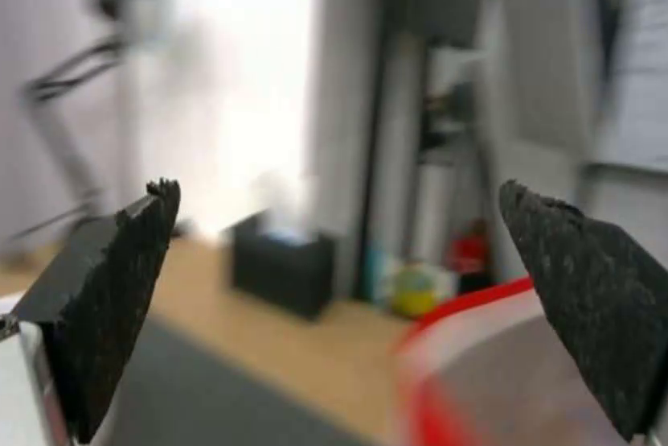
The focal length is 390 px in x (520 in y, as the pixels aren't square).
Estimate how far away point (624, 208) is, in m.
2.38
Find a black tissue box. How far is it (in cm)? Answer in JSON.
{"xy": [291, 276], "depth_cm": 71.1}
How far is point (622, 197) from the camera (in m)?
2.37
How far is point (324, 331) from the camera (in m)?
0.71
